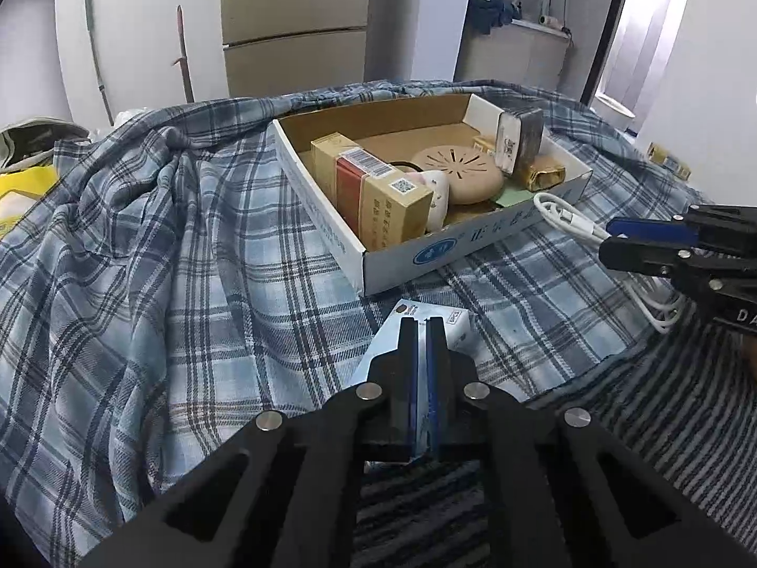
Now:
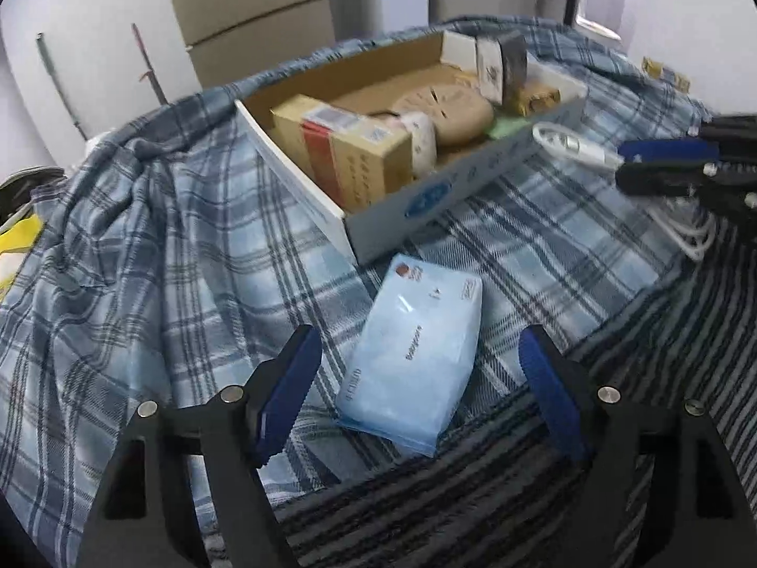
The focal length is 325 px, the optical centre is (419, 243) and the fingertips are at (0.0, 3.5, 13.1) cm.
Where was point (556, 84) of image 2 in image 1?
[564, 161]
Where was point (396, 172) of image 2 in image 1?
[413, 223]
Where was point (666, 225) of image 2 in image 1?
[638, 299]
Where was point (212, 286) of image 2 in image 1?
[225, 286]
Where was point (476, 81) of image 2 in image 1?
[493, 149]
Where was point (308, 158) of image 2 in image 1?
[335, 191]
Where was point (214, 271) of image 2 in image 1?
[229, 272]
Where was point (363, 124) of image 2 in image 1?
[392, 173]
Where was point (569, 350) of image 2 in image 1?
[536, 397]
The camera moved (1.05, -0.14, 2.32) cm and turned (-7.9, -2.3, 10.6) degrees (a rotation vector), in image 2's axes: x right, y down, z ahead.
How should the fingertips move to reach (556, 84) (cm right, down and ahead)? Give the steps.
Same point in image 1: (564, 161)
Lens distortion: too large to triangulate
Estimated depth ≈ 25.0 cm
Right of the camera ≈ 12.4 cm
Down from the camera ≈ -14.4 cm
Offset = (right, down, depth) - fingertips = (12.4, -14.4, 25.0) - (0.0, 3.5, 13.1) = (12.4, -17.9, 11.9) cm
Would the fingertips close on that exact spot? no
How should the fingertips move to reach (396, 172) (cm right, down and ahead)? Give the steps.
Same point in image 1: (413, 223)
Lens distortion: small
Corrected for the turn = (413, 223) rotated by (7.9, 2.3, -10.6) degrees = (418, 178)
Disparity in x = 418 - 396 = 22 px
Pixels from centre = 418 - 419 = -1 px
Depth = (focal length * move right - pixels from centre * move ahead) / disparity = (325 * 1.05 - (-1) * 2.32) / 22 = (341.25 - (-2.32)) / 22 = 343.57 / 22 = 15.6 cm
Right of the camera = (x - centre x) * depth / focal length = (396 - 419) * 15.6 / 325 = -1.1 cm
Down from the camera = (y - centre y) * depth / focal length = (172 - 243) * 15.6 / 325 = -3.4 cm
Offset = (right, down, depth) - fingertips = (-1.1, -3.4, 15.6) - (0.0, 3.5, 13.1) = (-1.1, -6.9, 2.5) cm
Would the fingertips close on that exact spot? no
